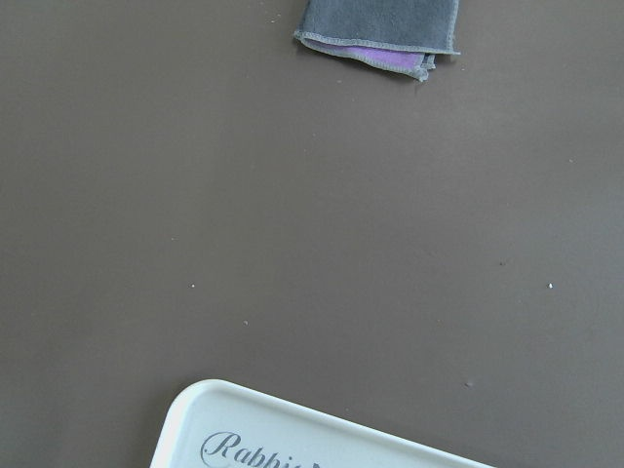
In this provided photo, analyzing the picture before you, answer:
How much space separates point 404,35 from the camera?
0.381 meters

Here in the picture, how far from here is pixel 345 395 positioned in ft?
1.104

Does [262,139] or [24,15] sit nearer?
[262,139]

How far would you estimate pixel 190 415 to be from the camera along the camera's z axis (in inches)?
13.35

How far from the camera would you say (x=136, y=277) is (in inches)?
14.43

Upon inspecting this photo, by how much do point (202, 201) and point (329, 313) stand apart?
14.0cm

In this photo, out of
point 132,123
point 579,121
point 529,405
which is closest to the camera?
point 529,405

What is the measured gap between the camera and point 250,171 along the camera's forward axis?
378 mm

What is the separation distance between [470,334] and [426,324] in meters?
0.033

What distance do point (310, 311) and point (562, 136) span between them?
24.7 cm

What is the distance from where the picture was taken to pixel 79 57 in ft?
1.353

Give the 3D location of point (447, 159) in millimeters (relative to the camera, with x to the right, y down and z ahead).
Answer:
(109, -60, 368)

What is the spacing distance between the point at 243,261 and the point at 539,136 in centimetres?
26.1

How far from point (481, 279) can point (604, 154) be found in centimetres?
14.4

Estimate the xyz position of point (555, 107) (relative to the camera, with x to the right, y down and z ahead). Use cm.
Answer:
(19.9, -10.3, 37.0)

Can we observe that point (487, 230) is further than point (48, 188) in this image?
No

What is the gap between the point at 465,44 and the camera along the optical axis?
1.270ft

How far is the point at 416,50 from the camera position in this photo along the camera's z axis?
1.241 ft

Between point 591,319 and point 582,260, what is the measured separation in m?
0.044

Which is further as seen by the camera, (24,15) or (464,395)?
(24,15)

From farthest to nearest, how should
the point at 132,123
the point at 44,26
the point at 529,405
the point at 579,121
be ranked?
the point at 44,26 → the point at 132,123 → the point at 579,121 → the point at 529,405

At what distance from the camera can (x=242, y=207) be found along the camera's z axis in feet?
1.221

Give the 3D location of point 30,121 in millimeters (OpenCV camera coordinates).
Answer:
(-253, -100, 403)
